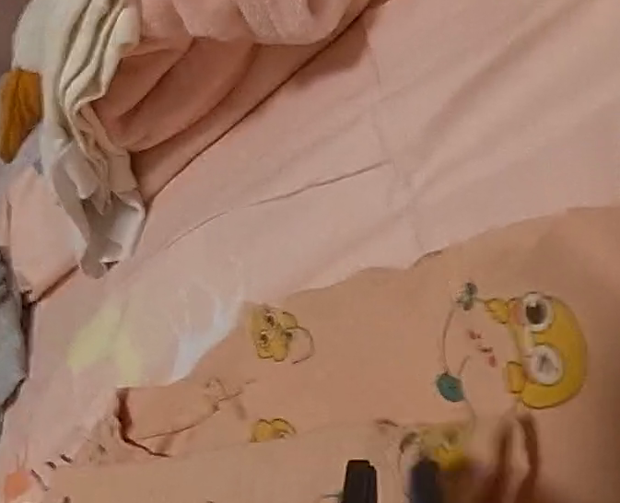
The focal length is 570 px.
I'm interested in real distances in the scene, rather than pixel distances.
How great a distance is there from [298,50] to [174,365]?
0.191 meters

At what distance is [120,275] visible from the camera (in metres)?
0.372

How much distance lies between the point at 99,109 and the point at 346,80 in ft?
0.504

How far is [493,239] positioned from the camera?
0.175 metres

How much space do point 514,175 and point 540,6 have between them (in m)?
0.092

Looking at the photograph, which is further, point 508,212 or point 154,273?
point 154,273

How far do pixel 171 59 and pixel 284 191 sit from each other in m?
0.113

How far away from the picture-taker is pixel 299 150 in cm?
28.6

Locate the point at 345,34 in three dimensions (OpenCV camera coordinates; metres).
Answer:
(0.017, -0.130, 0.320)

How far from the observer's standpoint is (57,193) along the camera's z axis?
1.197 ft

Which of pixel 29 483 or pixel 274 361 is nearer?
pixel 274 361

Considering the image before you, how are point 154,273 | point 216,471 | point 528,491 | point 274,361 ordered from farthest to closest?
point 154,273 → point 274,361 → point 216,471 → point 528,491

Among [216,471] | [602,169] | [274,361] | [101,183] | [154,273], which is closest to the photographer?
[602,169]

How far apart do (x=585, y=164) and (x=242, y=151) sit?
0.686 ft

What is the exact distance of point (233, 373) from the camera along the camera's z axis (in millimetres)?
243

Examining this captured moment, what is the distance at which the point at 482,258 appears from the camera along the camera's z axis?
0.568 ft

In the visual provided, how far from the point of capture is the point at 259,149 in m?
0.318

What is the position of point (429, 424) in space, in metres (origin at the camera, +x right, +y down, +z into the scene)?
(0.036, 0.052, 0.162)

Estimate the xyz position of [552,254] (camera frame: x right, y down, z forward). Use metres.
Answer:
(0.068, 0.000, 0.149)

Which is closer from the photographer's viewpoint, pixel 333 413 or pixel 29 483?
pixel 333 413

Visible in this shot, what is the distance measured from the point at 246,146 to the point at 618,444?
0.869 ft

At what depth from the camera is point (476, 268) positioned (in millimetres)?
174

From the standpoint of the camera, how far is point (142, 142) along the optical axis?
36.9cm
